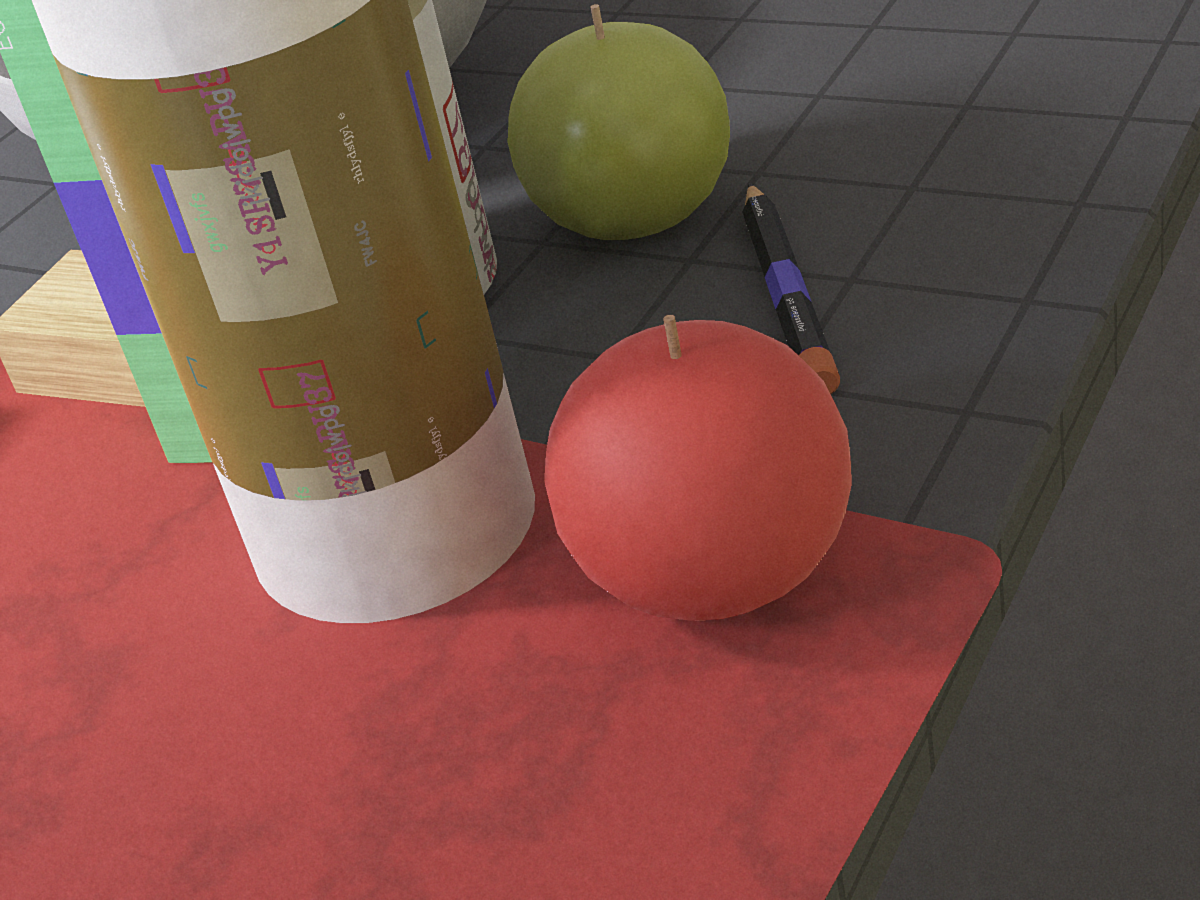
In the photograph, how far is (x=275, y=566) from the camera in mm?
453

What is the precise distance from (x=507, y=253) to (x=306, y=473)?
176mm

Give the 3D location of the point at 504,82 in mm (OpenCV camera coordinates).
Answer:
(-35, -137, 680)

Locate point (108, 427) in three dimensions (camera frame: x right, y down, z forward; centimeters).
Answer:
(-14.6, -0.7, 54.4)

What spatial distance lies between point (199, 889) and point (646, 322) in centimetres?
21.9

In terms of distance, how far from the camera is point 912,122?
60.2 centimetres

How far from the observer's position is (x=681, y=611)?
16.12 inches

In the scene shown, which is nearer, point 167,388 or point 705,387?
point 705,387

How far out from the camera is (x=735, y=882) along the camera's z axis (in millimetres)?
370

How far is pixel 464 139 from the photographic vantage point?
0.538m

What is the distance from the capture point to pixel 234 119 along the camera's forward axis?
1.212 ft

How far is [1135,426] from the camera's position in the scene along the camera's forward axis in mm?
1780

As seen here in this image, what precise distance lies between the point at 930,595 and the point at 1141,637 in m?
1.205

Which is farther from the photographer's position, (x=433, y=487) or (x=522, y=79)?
(x=522, y=79)

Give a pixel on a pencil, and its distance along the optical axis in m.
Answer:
(788, 287), 0.521 m

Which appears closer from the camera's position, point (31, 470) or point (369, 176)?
point (369, 176)

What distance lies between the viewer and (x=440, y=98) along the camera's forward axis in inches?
20.39
